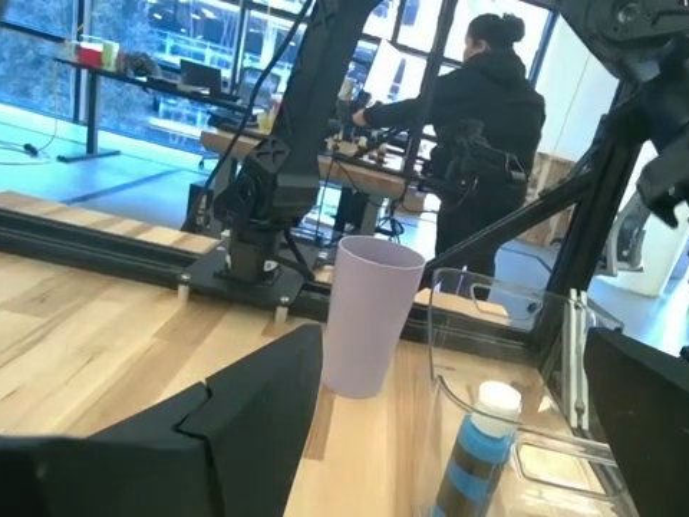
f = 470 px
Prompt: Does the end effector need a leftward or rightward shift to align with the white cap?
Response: The white cap? right.

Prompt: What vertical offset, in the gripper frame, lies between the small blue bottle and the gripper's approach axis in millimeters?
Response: 133 millimeters down in the tool frame.

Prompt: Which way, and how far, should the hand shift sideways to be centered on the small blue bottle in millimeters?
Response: I'd say 31 millimeters to the right.

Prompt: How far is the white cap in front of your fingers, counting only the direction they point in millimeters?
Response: About 130 millimeters.

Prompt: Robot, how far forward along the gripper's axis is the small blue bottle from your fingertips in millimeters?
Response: 122 millimeters from the fingertips.

